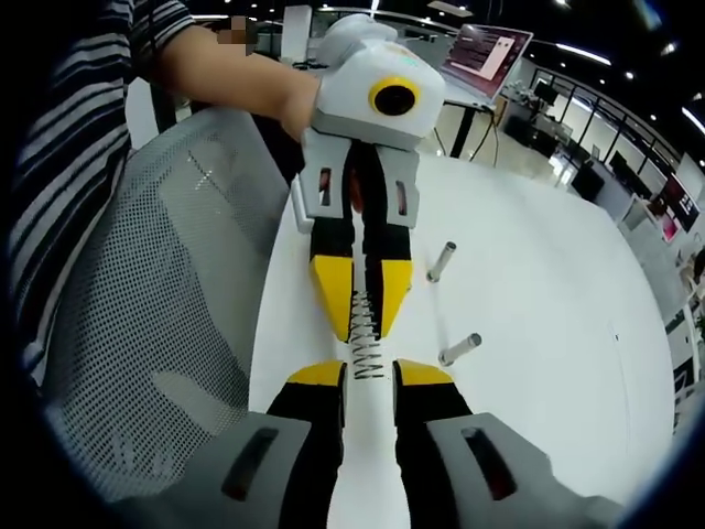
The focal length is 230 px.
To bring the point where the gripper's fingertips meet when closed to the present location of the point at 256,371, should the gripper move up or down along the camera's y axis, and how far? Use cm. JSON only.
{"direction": "down", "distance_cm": 3.9}

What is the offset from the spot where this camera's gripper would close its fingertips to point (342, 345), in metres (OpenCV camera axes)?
(-0.022, 0.017, 0.081)

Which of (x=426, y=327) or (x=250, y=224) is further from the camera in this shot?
(x=250, y=224)

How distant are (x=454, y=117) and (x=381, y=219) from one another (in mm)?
4742

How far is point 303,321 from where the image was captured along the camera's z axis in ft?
0.715

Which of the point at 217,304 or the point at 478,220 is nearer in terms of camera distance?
the point at 217,304

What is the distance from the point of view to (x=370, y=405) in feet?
0.570

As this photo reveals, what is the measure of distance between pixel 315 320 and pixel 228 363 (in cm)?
10.5

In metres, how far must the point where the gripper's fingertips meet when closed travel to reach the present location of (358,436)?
0.090

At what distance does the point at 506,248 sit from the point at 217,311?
39.9 cm

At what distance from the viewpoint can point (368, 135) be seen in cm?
13.3

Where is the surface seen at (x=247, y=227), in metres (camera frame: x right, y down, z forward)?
(-0.141, -0.041, 0.263)

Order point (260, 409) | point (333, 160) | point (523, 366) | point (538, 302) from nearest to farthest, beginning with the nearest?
point (333, 160)
point (260, 409)
point (523, 366)
point (538, 302)

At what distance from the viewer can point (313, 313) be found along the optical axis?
224mm

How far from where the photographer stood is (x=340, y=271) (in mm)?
123

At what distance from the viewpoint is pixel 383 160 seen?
0.479 ft

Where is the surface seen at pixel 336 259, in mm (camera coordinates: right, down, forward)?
(-13, -1, 124)

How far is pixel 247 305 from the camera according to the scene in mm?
242

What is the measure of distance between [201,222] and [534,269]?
457mm

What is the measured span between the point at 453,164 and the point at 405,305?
39.1cm

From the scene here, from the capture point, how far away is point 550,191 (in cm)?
51.0

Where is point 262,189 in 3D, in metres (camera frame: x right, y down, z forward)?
(-0.136, -0.099, 0.291)

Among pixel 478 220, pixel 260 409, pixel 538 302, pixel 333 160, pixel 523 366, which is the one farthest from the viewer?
pixel 478 220

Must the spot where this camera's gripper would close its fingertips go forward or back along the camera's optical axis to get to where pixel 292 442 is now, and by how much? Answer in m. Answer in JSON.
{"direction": "back", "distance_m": 0.080}

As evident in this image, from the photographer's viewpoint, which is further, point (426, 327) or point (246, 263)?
point (246, 263)

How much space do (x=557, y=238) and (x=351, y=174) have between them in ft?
1.533

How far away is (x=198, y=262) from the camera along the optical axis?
0.194 m
